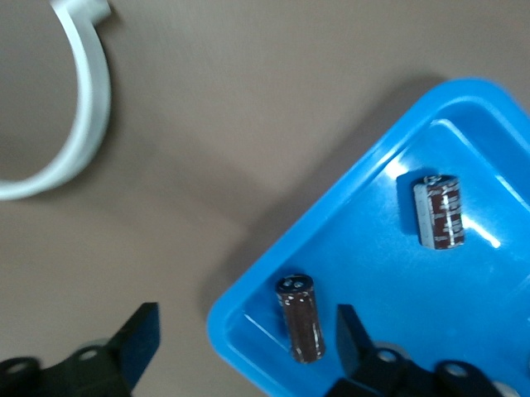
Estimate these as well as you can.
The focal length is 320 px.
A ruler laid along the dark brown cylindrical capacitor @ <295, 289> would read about 67 millimeters.
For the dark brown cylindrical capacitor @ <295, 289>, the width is 24 millimeters.
